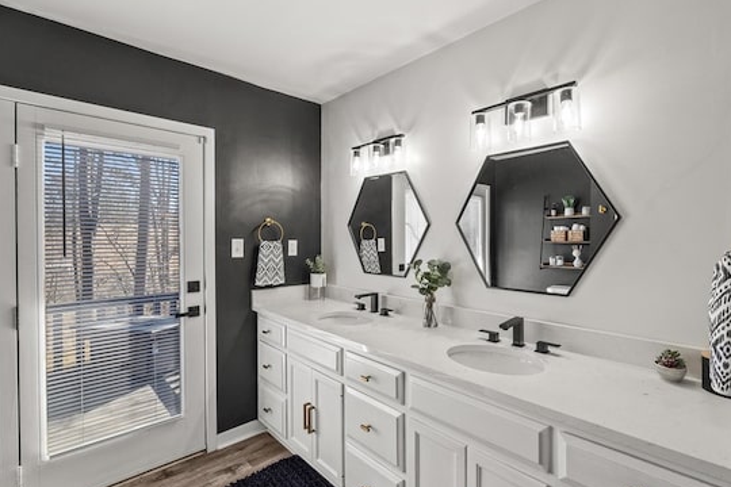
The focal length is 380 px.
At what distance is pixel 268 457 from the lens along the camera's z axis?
2.44m

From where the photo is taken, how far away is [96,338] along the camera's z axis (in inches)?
84.4

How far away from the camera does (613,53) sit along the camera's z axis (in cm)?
150

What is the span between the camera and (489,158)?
1.93 metres

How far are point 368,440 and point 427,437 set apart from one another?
38 cm

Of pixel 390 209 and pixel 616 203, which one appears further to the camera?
pixel 390 209

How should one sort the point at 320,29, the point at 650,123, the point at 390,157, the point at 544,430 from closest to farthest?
the point at 544,430 → the point at 650,123 → the point at 320,29 → the point at 390,157

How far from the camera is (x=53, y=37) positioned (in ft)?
6.78

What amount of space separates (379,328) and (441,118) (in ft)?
4.04

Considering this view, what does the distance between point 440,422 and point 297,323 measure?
1.09m

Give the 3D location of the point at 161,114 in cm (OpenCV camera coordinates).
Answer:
(-121, -77, 239)

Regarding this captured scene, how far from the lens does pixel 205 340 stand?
2.52m

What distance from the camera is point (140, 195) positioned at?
228 centimetres

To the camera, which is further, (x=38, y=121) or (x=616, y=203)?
(x=38, y=121)

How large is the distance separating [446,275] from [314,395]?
0.98 metres

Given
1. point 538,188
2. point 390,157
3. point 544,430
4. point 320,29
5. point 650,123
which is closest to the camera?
point 544,430

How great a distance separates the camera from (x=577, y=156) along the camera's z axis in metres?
1.60

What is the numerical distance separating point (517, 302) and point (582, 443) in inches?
34.0

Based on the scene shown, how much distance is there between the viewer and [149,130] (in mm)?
2326

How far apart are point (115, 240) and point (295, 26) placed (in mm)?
1521

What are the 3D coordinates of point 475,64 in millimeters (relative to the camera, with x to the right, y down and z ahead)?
(585, -942, 1994)

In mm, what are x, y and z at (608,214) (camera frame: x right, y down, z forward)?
(1000, -119, 1512)
